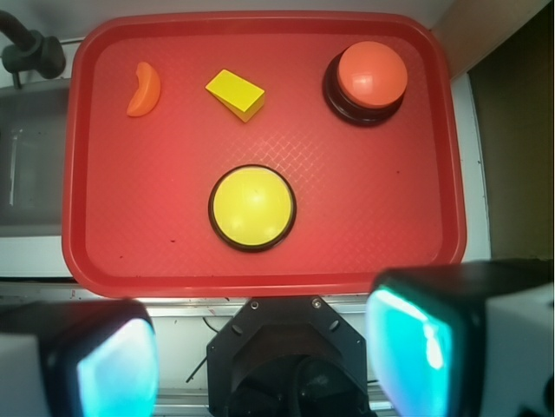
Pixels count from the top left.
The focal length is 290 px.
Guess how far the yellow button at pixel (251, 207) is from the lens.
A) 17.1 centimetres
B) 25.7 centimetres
B

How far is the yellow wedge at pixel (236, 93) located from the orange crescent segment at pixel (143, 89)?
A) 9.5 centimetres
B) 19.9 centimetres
A

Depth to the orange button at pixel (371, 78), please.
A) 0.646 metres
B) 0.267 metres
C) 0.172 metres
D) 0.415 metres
B

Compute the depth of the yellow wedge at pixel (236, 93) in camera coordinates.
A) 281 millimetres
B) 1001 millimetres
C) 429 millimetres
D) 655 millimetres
A

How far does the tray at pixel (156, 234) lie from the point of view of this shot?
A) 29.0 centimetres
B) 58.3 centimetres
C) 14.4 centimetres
A

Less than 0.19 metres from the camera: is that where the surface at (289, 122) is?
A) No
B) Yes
A

